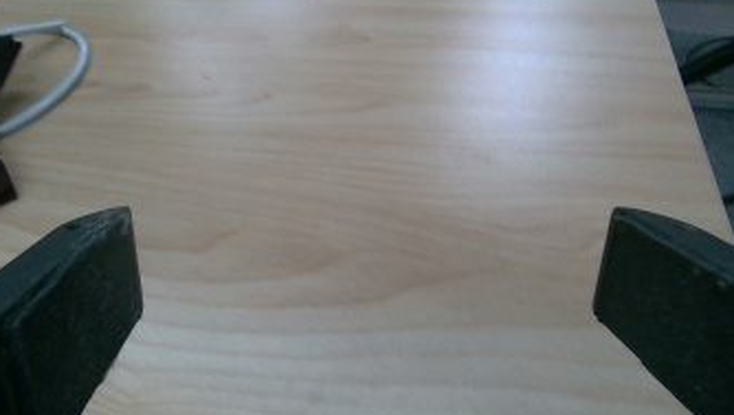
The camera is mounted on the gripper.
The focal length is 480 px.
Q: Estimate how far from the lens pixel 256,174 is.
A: 229 mm.
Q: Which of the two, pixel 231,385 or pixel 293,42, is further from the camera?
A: Pixel 293,42.
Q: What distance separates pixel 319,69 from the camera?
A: 281 mm.
